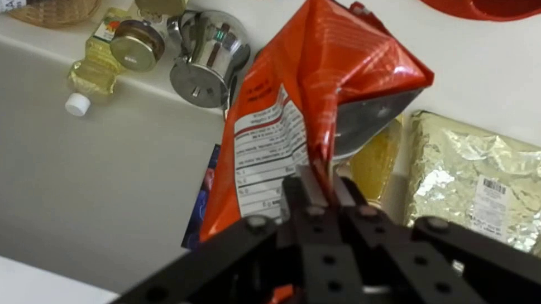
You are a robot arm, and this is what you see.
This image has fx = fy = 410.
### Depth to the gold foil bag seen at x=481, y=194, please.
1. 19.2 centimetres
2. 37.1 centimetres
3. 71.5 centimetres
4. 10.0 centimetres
3

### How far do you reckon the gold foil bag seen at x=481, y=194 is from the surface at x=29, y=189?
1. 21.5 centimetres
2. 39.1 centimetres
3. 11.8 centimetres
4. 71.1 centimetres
4

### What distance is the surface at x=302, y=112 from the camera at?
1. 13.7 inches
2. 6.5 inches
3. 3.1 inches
2

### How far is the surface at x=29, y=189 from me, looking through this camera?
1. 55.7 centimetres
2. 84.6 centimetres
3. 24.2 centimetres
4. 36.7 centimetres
1

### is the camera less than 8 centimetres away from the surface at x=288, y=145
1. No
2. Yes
1

